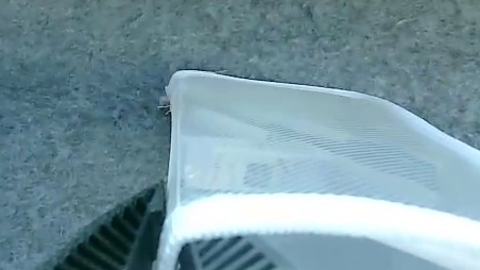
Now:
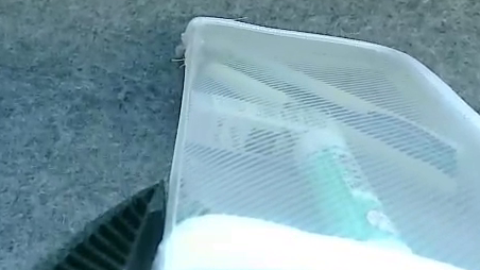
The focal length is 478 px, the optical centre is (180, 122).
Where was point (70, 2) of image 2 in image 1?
[66, 26]
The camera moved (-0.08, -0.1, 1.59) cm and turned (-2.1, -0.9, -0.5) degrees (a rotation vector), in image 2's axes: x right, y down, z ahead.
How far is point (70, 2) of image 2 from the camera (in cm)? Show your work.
In image 1: (66, 26)
Lens distortion: small
Corrected for the turn = (66, 26) rotated by (2.1, 0.9, 0.5) degrees = (74, 7)
Shift in y = 7 - 2 = 5 px, too small to triangulate
Estimated depth ~ 28.6 cm
